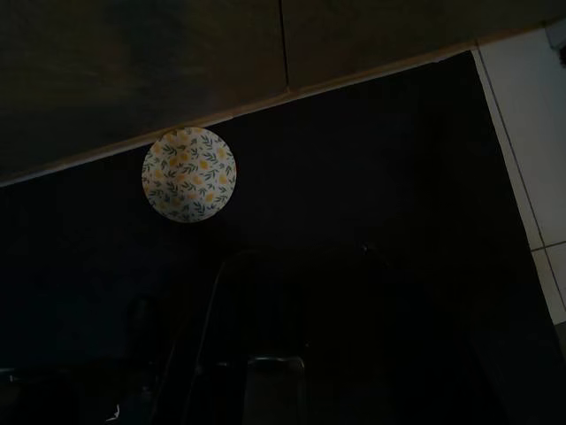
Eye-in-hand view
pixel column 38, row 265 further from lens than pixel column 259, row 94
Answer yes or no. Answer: yes
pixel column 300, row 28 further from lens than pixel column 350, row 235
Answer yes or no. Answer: no
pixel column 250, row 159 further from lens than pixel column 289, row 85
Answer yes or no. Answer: yes
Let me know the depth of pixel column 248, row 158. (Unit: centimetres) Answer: around 69.9 cm
